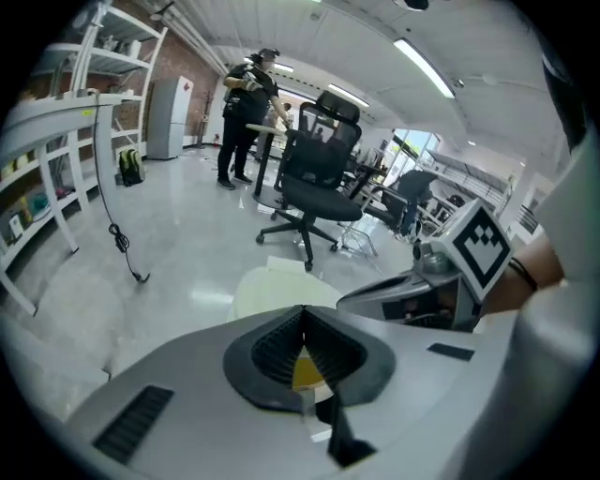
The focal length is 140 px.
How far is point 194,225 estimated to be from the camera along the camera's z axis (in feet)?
2.914

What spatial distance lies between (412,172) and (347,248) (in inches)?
39.39

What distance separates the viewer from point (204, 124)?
287.5cm

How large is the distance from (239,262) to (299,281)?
0.585 meters

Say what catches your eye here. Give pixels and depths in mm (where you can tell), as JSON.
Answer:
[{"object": "black office chair", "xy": [314, 178], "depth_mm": 1026}, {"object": "person", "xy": [247, 102]}]

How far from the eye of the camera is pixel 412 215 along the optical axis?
77.06 inches

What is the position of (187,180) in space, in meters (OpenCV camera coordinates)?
(-1.388, -0.731, 1.385)

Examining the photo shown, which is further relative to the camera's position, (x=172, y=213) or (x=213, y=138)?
(x=213, y=138)

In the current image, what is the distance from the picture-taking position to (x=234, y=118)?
1.134 metres

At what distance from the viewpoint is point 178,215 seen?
2.960 ft

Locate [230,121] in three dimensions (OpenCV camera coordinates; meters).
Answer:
(-0.749, -1.275, 1.158)

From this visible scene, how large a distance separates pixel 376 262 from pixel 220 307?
1347 mm

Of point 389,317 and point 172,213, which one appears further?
point 172,213

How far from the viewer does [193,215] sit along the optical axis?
3.182 ft

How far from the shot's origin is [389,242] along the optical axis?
1846 millimetres

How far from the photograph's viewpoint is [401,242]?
2034 millimetres

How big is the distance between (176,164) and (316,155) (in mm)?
2375

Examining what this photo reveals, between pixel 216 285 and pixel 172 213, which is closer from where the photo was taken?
pixel 216 285
